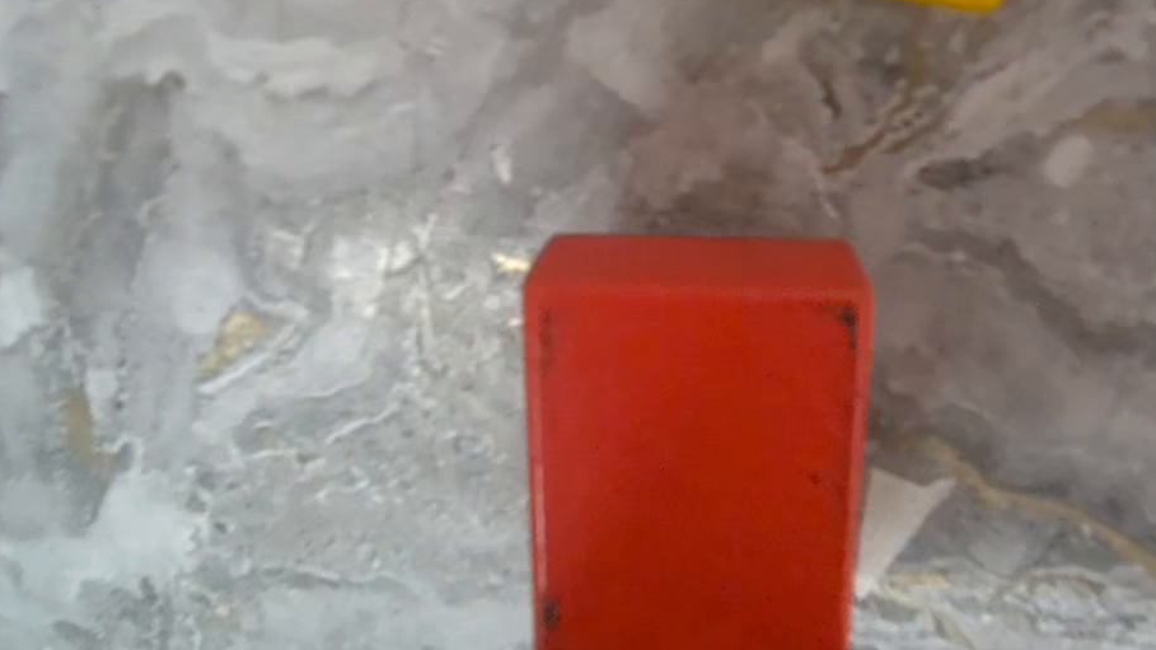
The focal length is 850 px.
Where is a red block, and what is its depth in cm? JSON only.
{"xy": [694, 349], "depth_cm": 6.9}
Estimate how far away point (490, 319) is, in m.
0.100
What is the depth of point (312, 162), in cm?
9.5
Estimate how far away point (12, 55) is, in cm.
9.4
